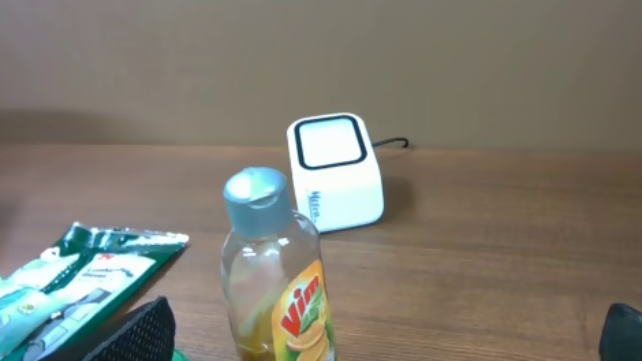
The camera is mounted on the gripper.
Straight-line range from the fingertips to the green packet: 43.6 cm.
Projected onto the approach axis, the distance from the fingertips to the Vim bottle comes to 10.4 cm.
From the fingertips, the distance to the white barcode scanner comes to 36.2 cm.
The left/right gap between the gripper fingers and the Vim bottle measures 5.5 cm to the left.
